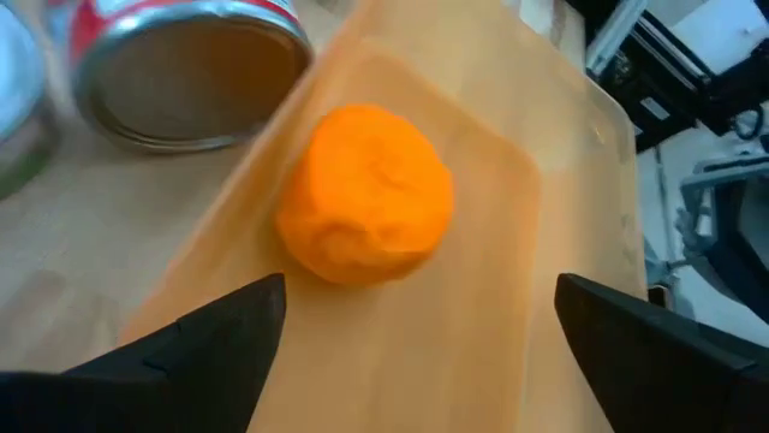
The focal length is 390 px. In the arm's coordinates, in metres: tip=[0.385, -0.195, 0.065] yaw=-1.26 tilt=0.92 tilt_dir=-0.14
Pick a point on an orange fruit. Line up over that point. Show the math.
Orange fruit: pixel (365, 196)
Where the gripper would land: (322, 330)
Gap right in the picture: about -0.006 m, ignoring height (the point only appears right of the landing spot because of the viewpoint)
Gap up in the picture: about 0.039 m
Picture right, in the arm's axes = (cos(yaw), sin(yaw)) = (cos(-1.26), sin(-1.26)) = (0.306, -0.952)
Picture up, in the arm's axes = (-sin(yaw), cos(yaw)) = (0.952, 0.306)
Move = gap right * picture right + gap up * picture up = -0.006 * (0.306, -0.952) + 0.039 * (0.952, 0.306) = (0.035, 0.018) m
Goal = tip + move = (0.385, -0.195) + (0.035, 0.018) = (0.420, -0.177) m
Distance to move = sqrt(0.035^2 + 0.018^2) = 0.039 m
Lined up to begin with (within 0.02 m)? 0.039 >= 0.02, so no
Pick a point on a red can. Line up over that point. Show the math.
Red can: pixel (180, 54)
Where the gripper would land: (322, 330)
Gap right in the picture: about -0.075 m
Gap up in the picture: about 0.068 m
Picture right, in the arm's axes = (cos(yaw), sin(yaw)) = (cos(-1.26), sin(-1.26)) = (0.306, -0.952)
Picture up, in the arm's axes = (-sin(yaw), cos(yaw)) = (0.952, 0.306)
Move = gap right * picture right + gap up * picture up = -0.075 * (0.306, -0.952) + 0.068 * (0.952, 0.306) = (0.042, 0.092) m
Goal = tip + move = (0.385, -0.195) + (0.042, 0.092) = (0.427, -0.103) m
Distance to move = sqrt(0.042^2 + 0.092^2) = 0.101 m
Lined up to begin with (within 0.02 m)? 0.101 >= 0.02, so no
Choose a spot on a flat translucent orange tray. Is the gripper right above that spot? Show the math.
Flat translucent orange tray: pixel (505, 300)
Where the gripper would land: (322, 330)
Gap right in the picture: about 0.113 m
Gap up in the picture: about 0.027 m
Picture right, in the arm's axes = (cos(yaw), sin(yaw)) = (cos(-1.26), sin(-1.26)) = (0.306, -0.952)
Picture up, in the arm's axes = (-sin(yaw), cos(yaw)) = (0.952, 0.306)
Move = gap right * picture right + gap up * picture up = 0.113 * (0.306, -0.952) + 0.027 * (0.952, 0.306) = (0.060, -0.099) m
Goal = tip + move = (0.385, -0.195) + (0.060, -0.099) = (0.445, -0.294) m
Distance to move = sqrt(0.060^2 + (-0.099)^2) = 0.116 m
Lined up (within 0.02 m)? 0.116 >= 0.02, so no
